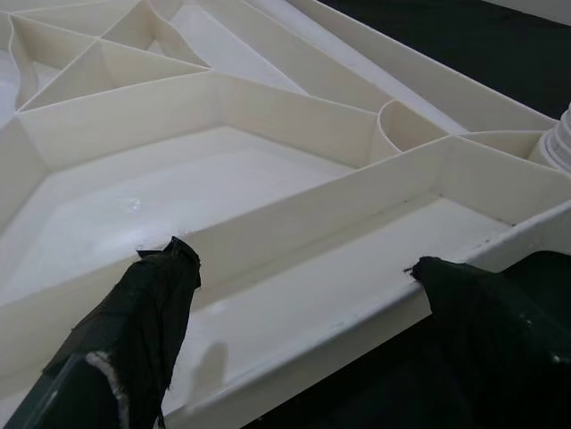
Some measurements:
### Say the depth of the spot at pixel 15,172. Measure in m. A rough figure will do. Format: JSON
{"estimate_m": 0.19}

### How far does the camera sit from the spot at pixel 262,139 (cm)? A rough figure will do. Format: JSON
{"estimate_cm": 23}

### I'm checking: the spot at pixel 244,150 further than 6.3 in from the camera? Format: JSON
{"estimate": true}

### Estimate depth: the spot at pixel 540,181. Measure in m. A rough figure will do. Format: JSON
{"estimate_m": 0.16}

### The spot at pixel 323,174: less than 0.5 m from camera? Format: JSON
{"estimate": true}

